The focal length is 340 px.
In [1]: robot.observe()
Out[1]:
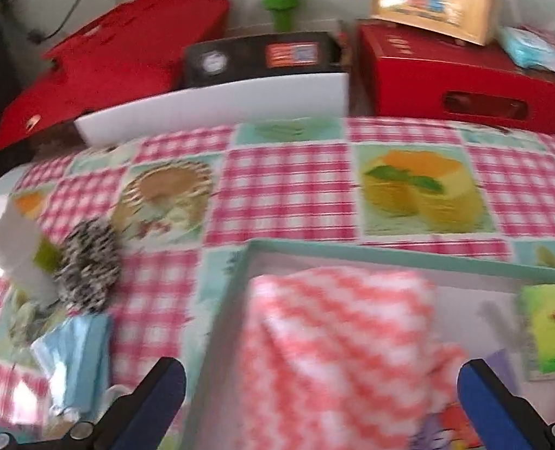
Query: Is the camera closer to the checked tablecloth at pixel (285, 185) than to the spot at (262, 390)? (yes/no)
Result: no
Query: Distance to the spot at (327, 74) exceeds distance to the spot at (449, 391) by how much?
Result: approximately 23.9cm
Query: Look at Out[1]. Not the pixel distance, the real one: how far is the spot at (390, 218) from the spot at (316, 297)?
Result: approximately 11.9cm
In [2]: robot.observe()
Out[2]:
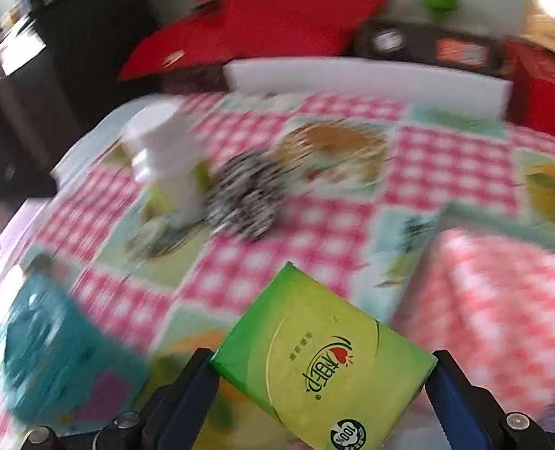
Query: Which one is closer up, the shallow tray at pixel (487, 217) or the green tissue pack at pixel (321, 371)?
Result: the green tissue pack
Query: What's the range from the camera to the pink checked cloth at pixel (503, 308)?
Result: approximately 13.7cm
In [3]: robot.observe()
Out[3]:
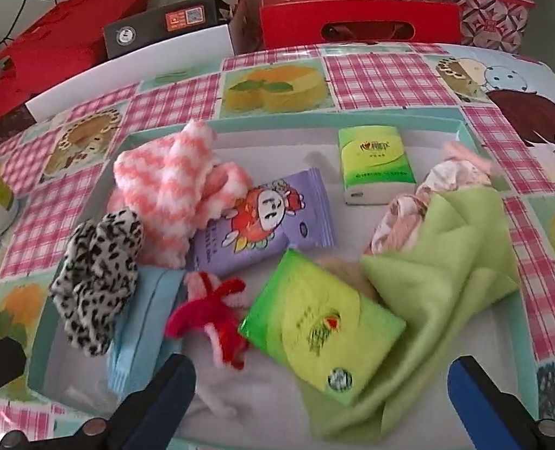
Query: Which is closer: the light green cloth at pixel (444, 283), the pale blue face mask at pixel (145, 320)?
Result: the light green cloth
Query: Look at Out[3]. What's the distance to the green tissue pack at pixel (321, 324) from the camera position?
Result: approximately 13.9cm
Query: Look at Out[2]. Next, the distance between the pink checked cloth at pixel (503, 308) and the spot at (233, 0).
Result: approximately 50.6cm
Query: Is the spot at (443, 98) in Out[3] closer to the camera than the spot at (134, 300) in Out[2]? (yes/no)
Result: no
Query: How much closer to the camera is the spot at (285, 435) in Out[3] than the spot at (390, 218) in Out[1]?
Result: 11.2cm
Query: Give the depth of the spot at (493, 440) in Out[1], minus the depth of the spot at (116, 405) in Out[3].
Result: -9.1cm
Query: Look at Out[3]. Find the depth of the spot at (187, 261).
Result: approximately 20.7cm
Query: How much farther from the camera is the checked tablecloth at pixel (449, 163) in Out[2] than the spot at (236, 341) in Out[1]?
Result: 8.6cm
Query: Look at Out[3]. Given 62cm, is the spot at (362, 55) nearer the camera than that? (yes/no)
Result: yes
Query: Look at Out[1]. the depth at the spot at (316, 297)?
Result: approximately 17.2cm
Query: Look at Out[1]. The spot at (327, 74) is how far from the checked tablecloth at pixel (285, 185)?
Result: approximately 17.5cm
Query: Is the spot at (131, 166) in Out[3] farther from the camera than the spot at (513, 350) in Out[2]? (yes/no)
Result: yes
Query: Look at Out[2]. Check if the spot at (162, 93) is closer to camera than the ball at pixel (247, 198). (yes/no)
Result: no
